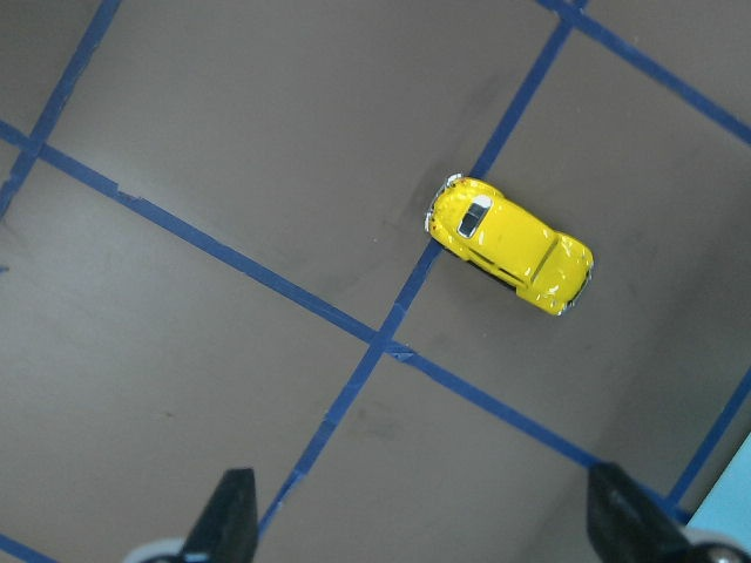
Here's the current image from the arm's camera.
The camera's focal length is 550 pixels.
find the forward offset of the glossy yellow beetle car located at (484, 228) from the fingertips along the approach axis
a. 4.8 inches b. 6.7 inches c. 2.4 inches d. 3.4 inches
b
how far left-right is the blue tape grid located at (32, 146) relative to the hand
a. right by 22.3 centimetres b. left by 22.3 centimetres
b
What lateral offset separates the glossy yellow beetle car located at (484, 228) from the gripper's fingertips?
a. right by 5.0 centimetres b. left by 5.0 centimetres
a
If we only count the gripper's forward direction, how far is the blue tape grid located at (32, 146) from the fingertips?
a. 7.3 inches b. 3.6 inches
a
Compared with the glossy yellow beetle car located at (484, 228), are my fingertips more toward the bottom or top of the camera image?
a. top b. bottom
b
